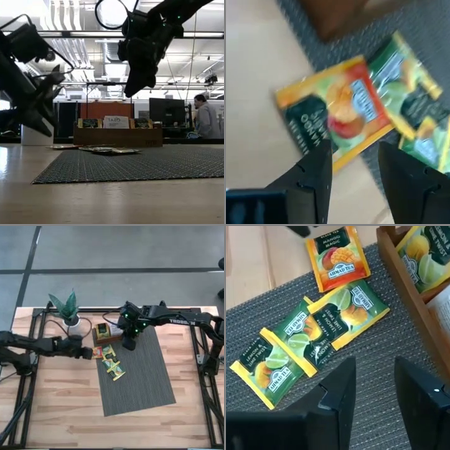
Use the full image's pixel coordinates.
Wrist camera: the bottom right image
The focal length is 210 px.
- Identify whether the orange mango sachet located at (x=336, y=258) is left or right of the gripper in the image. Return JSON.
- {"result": "left"}
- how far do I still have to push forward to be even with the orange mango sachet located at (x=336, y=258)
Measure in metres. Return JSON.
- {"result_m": 0.177}
